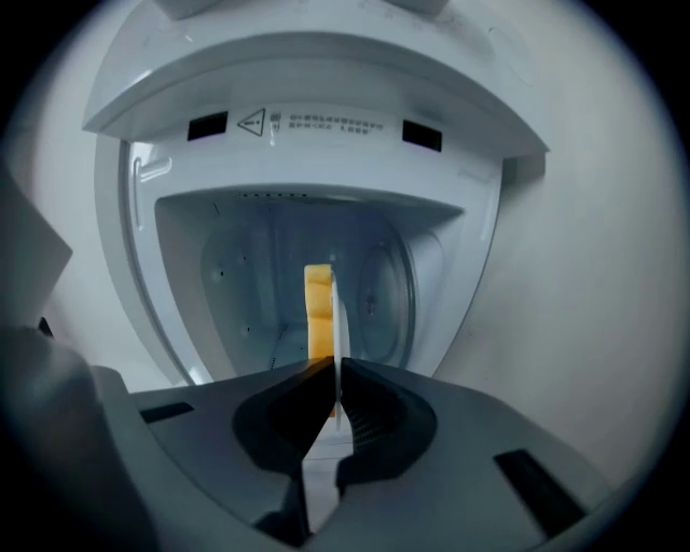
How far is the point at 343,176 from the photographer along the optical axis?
0.223 feet

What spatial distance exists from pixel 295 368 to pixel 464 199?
13.6 centimetres

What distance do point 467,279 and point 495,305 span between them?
3.8 cm

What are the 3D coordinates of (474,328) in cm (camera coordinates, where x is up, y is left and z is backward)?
(-4.8, -11.8, -12.1)

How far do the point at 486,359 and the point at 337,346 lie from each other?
127mm

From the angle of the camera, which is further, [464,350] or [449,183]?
[464,350]

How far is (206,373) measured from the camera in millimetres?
101

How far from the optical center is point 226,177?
60 mm

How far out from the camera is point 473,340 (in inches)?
4.74

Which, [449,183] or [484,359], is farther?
[484,359]

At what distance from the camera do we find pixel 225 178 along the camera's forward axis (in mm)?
61

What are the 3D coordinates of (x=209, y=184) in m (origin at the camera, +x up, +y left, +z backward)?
(0.045, 0.066, -0.060)

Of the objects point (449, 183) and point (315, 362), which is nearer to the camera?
point (449, 183)

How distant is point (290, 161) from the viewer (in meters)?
0.062

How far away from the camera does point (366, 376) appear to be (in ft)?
0.257

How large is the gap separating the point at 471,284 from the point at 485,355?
6.6 centimetres

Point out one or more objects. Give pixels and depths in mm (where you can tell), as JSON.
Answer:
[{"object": "round glass tray", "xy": [383, 297]}, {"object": "white plate", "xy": [342, 314]}, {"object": "warning label", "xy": [314, 124]}, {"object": "pale yellow slab", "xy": [318, 307], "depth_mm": 120}]

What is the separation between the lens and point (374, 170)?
0.222 feet
